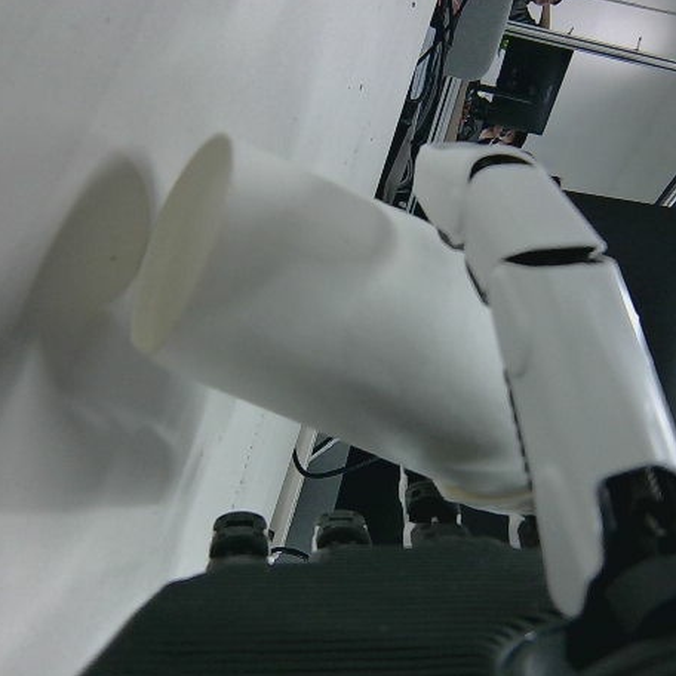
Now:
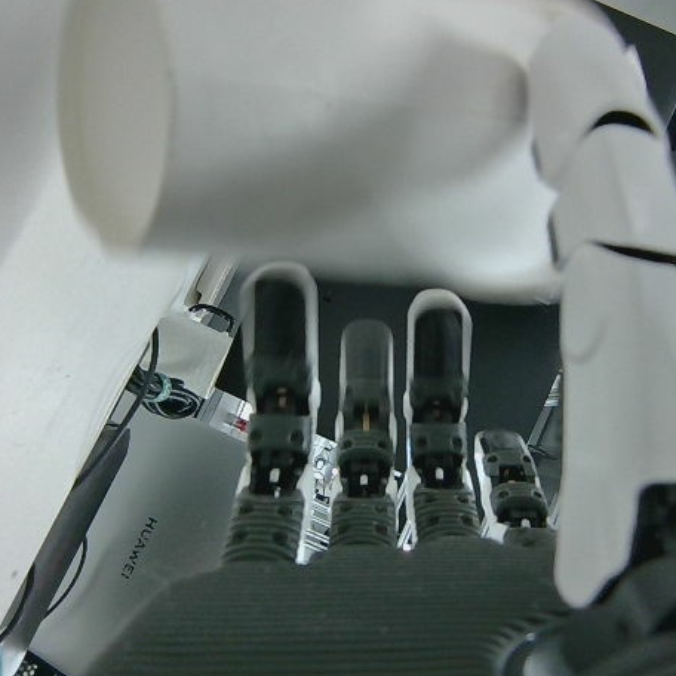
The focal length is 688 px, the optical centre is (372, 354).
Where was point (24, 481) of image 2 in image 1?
out of view
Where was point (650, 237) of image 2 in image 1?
moved
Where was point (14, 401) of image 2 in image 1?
out of view
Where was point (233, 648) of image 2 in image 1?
on the gripper
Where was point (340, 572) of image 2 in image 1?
on the gripper
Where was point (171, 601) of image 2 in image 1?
on the gripper
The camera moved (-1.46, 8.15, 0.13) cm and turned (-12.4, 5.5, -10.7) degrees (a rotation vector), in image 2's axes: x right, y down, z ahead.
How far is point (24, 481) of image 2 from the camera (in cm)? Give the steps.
In image 1: out of view, so can't triangulate
Estimated depth ~ 34.8 cm
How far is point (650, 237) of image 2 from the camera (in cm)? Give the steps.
In image 1: it moved, so can't triangulate
Estimated depth ~ 9.3 cm
